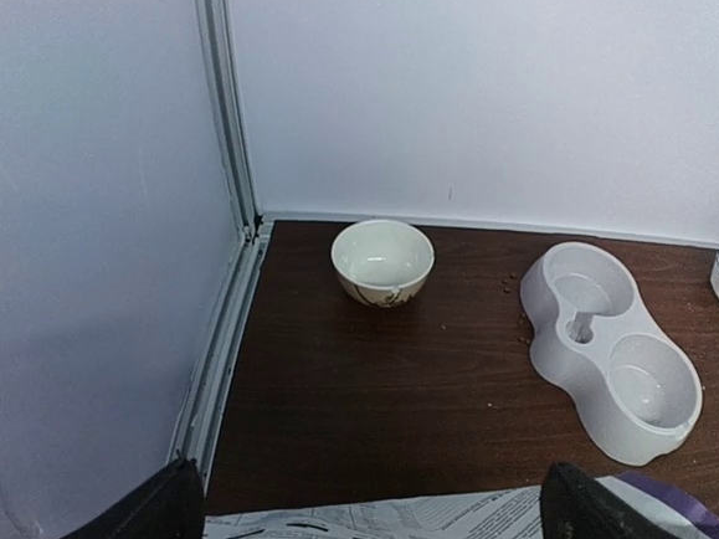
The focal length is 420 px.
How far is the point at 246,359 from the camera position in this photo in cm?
44.7

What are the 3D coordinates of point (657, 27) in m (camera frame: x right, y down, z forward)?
(0.396, -0.326, 0.395)

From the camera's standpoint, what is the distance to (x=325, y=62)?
0.486 m

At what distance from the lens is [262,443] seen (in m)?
0.377

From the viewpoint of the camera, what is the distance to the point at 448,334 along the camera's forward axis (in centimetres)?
47.3

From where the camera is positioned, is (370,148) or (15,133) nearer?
(15,133)

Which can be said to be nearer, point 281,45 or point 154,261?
point 154,261

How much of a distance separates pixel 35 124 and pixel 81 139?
51mm

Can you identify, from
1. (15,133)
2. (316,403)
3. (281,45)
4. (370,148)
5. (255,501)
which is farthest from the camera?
(370,148)

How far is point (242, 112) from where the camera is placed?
534mm

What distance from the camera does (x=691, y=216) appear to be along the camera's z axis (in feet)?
1.936

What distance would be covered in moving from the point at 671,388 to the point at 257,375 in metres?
0.480

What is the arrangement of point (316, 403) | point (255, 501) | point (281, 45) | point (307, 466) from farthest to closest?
point (281, 45), point (316, 403), point (307, 466), point (255, 501)

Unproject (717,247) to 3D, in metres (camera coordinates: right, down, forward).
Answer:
(0.691, -0.045, 0.603)

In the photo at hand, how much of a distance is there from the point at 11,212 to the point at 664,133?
76.4 cm

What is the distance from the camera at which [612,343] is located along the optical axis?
1.303 feet

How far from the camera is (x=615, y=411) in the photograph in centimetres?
34.5

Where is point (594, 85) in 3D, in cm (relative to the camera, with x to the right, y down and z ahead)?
(31.8, -25.2, 47.0)

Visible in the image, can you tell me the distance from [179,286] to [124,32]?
10.72 inches

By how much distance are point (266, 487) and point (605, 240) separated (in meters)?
0.606

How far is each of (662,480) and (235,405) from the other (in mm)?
467

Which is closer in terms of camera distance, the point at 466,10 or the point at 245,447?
the point at 245,447

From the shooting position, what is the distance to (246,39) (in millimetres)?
463
